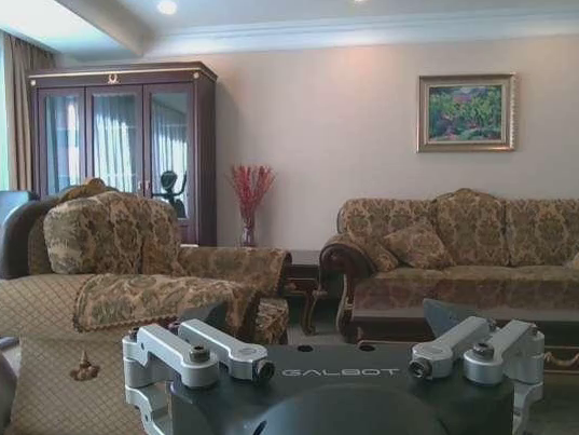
- In this picture, how far from the camera is the point at [411, 4] in cm? Digits only.
= 332
- Depth check: is the point at [57, 323] in front of the point at [252, 213] from the camera's point of view? Return a boolean.
= true
- Could you tell me how far apart the point at [301, 229] and the point at [57, 323] really are in cm? Digits only.
= 246
